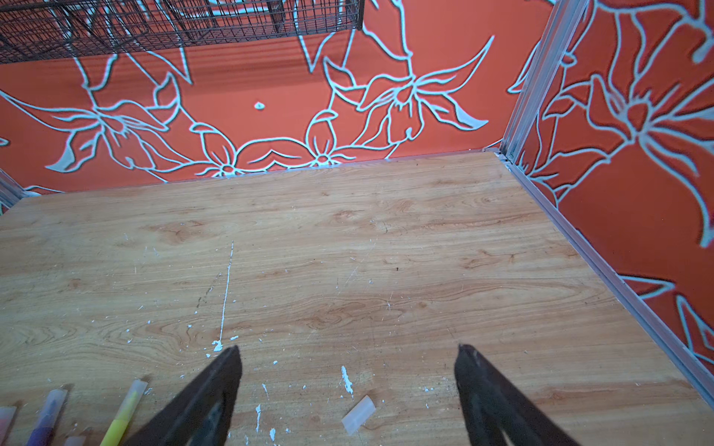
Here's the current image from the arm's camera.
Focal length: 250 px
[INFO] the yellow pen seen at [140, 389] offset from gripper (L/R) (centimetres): left 25.2
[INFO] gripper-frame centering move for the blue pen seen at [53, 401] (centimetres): left 35.1, down 22.6
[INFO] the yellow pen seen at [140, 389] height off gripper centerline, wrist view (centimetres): down 21.7
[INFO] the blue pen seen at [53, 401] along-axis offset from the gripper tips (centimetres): 10.8
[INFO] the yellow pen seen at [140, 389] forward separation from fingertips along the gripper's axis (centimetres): 11.7
